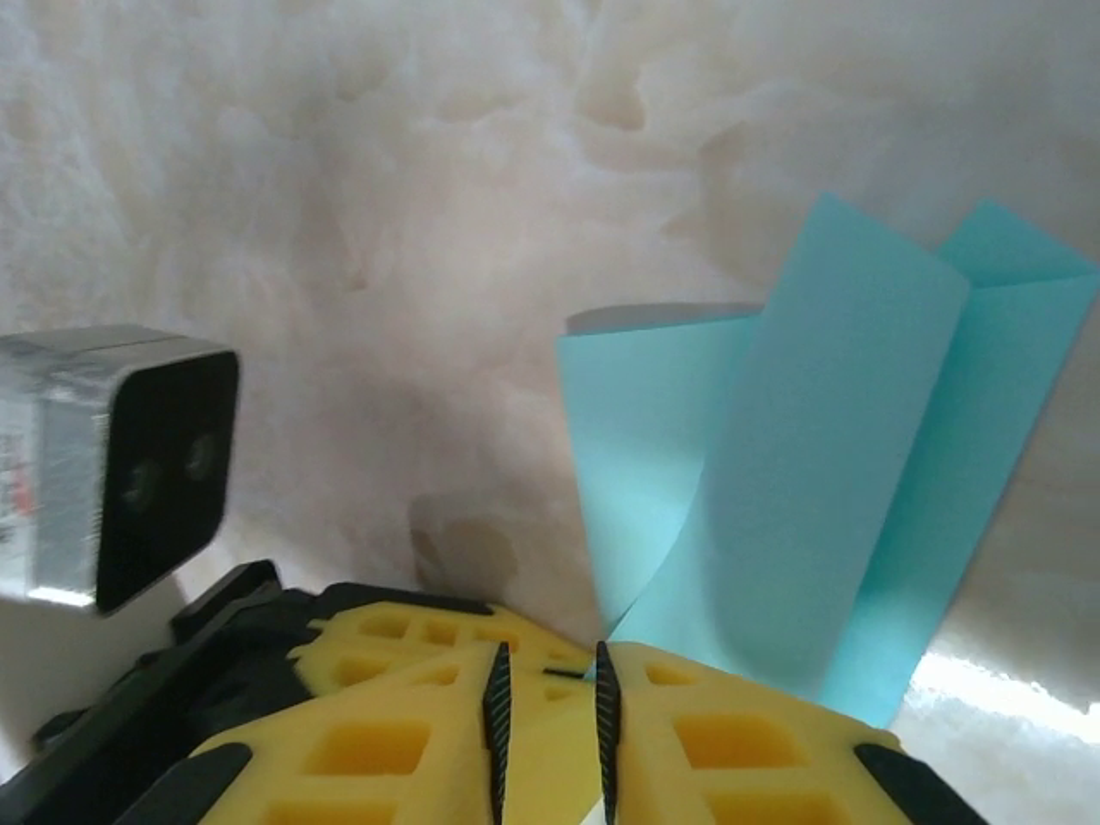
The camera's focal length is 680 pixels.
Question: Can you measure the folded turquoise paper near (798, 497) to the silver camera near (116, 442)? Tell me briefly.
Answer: Looks like 10.8 cm.

